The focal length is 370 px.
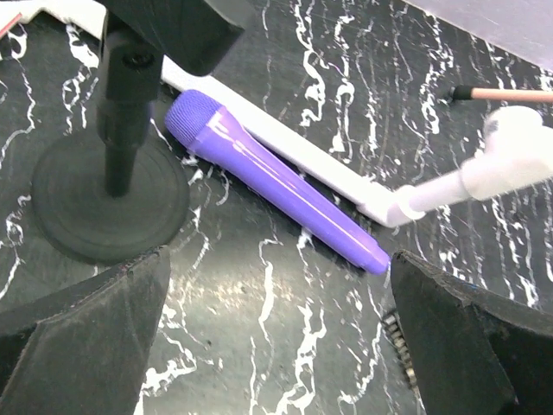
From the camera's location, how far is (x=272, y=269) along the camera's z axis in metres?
0.33

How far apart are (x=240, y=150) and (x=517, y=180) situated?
0.662 feet

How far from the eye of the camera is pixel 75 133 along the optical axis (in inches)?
11.20

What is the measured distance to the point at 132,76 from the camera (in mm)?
135

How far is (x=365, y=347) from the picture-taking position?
341mm

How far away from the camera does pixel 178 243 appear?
0.30 m

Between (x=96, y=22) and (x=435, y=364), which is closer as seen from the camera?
(x=435, y=364)

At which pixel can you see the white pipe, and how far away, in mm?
(306,155), 342 mm

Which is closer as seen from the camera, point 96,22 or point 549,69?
point 96,22

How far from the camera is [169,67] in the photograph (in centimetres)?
31.3

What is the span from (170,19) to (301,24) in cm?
36.0

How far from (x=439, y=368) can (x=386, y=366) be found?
27.0 centimetres

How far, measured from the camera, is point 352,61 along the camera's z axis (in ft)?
1.45

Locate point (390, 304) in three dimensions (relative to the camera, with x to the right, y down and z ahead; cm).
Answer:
(11.3, 9.6, 36.5)

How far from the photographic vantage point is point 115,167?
0.747 ft

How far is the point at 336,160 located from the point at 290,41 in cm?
15.2

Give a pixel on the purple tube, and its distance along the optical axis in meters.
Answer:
(270, 181), 0.312 meters

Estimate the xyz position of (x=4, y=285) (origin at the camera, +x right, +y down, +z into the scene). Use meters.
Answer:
(-0.177, 0.051, 0.244)

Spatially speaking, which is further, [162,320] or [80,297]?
[162,320]
